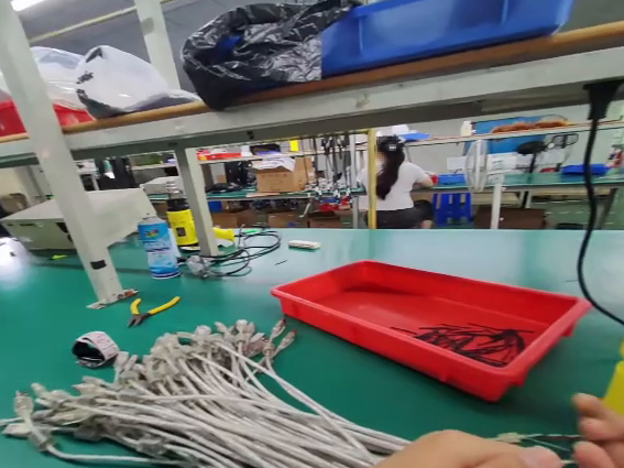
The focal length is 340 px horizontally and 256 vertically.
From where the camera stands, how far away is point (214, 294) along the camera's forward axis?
83.1 cm

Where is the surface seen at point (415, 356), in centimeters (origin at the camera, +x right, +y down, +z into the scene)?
(11.3, 18.1, 37.2)

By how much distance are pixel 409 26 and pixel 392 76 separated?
5.4cm

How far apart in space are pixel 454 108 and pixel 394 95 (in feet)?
0.878

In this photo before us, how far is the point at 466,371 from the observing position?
33.1 cm

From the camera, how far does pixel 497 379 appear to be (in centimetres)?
31.8

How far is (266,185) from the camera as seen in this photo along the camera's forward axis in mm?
3470

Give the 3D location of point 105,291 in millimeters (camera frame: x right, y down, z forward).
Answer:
(-437, 161, 685)

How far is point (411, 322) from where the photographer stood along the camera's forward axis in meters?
0.528

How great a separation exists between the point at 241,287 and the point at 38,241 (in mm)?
1117

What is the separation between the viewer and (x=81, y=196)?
2.073 ft

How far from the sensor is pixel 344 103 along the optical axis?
436 mm

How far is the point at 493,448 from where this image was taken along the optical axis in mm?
151

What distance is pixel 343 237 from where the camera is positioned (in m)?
1.351

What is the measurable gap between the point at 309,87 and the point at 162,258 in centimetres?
62.9

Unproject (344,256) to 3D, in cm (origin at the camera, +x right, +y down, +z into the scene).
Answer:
(11.3, 11.4, 125.7)
